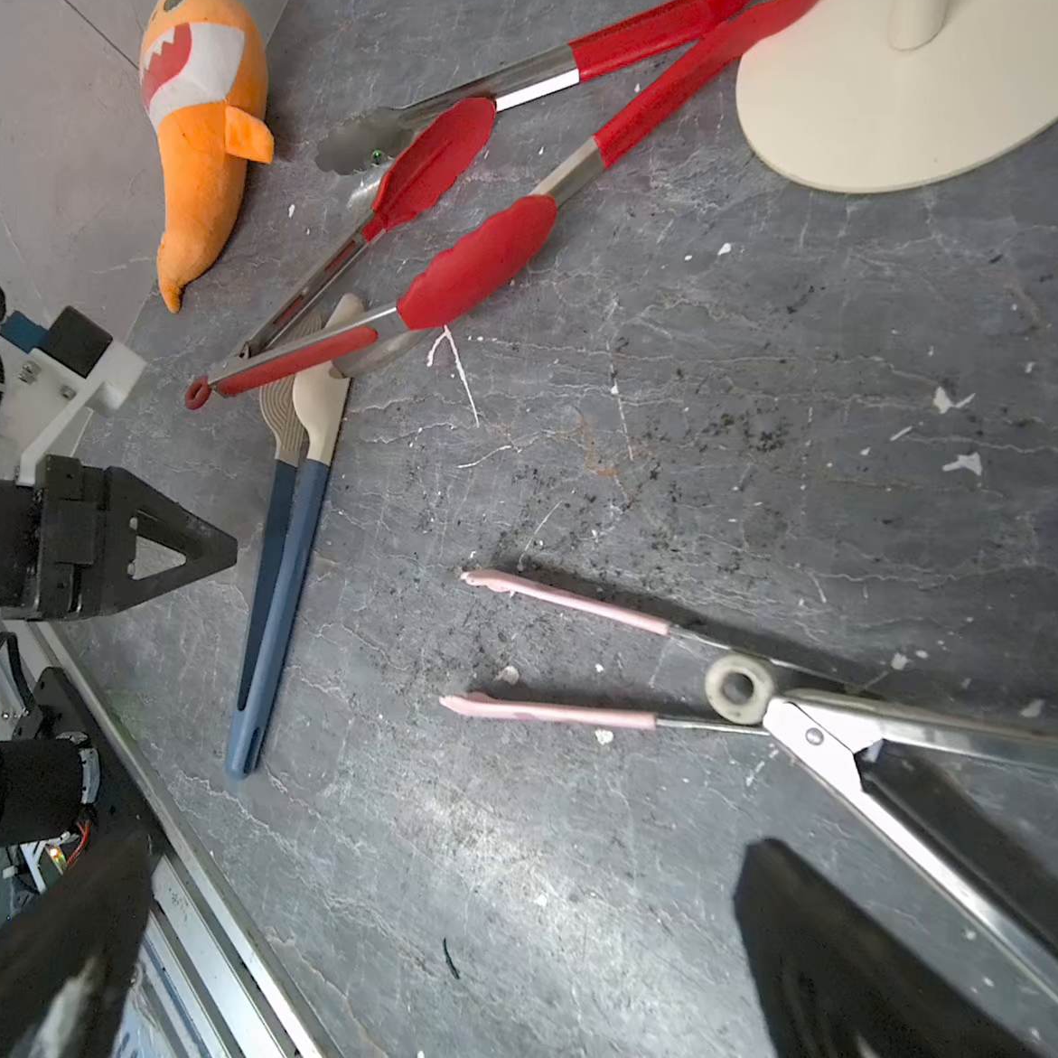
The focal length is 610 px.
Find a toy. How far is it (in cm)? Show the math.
Pixel: (202, 51)
Endpoints: (159, 149), (272, 138)
Apparent size = √((272 − 159)² + (149 − 138)²) = 114 px
True size ≈ 8.5 cm
Depth = focal length × true size ÷ apparent size = 610 × 8.5 ÷ 114 = 45.5 cm
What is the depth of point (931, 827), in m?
0.21
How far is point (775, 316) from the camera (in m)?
0.27
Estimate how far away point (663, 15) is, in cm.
30.5
